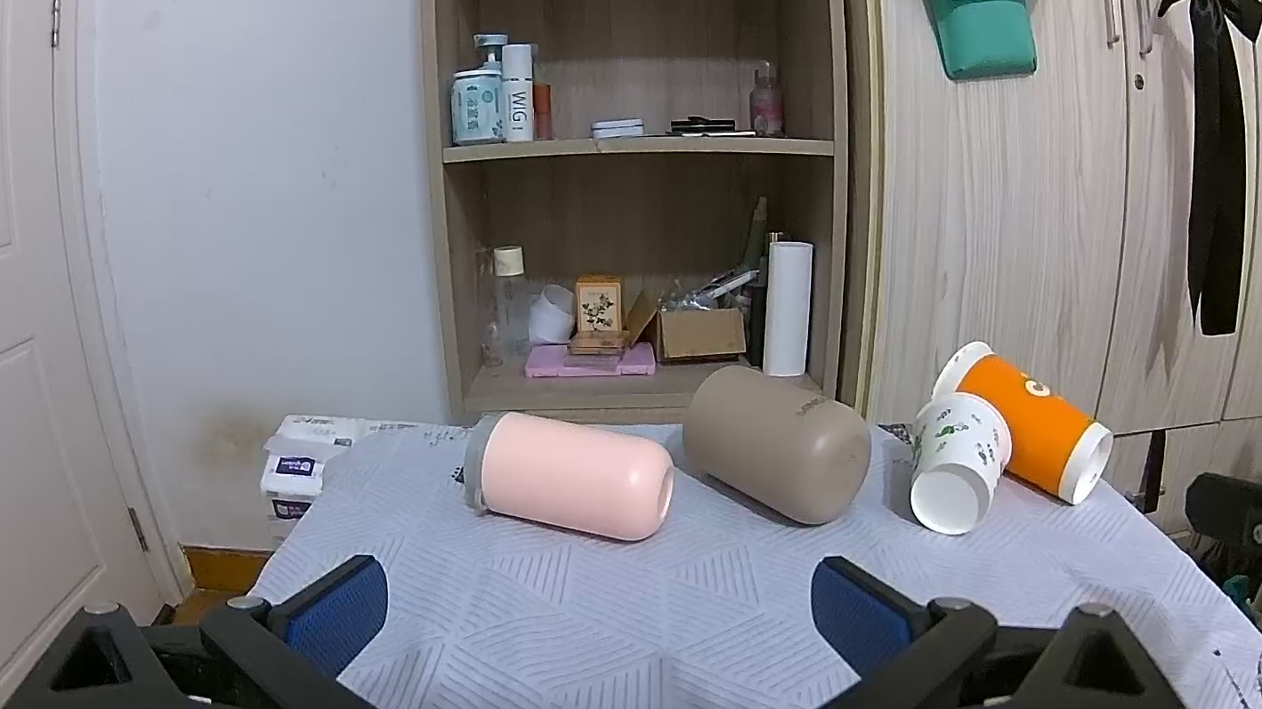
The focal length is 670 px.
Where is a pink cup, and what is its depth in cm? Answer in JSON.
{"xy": [601, 481], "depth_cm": 36.6}
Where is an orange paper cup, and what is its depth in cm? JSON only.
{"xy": [1061, 446], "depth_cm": 37.4}
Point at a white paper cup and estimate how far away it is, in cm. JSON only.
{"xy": [962, 446], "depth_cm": 36.0}
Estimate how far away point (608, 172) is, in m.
0.988
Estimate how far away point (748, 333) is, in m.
0.931
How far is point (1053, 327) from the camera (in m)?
0.703
